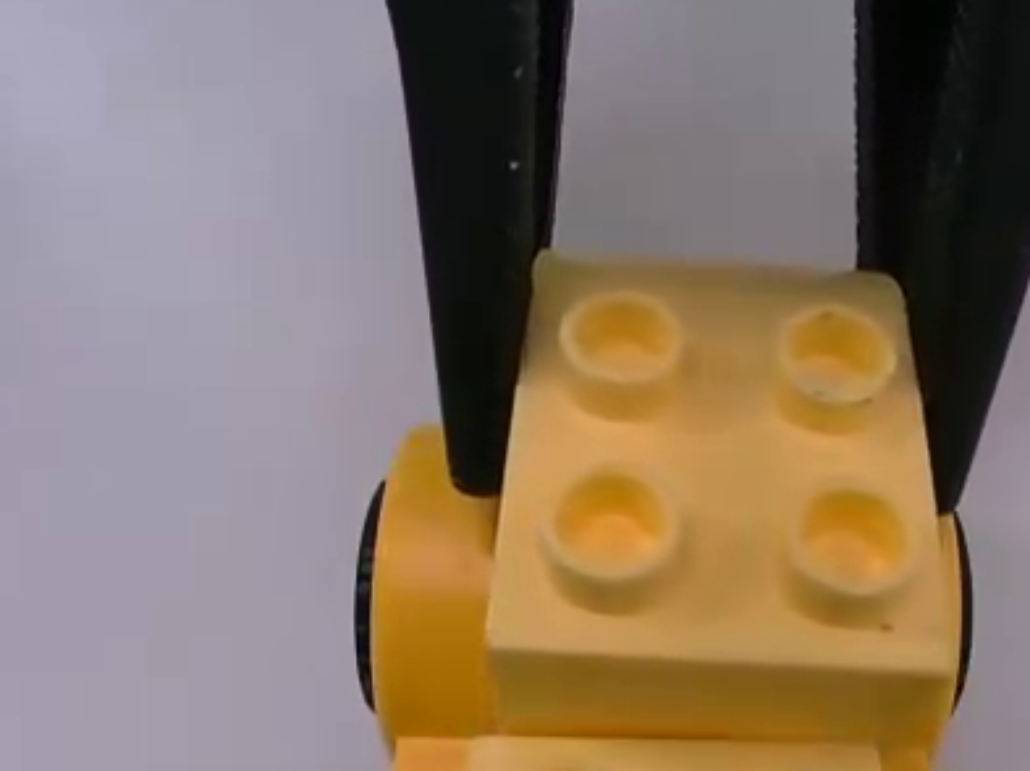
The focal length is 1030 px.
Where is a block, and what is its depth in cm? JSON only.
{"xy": [722, 570], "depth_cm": 7.3}
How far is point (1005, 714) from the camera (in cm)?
12.3
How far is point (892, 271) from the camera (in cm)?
9.1
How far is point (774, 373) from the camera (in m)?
0.080
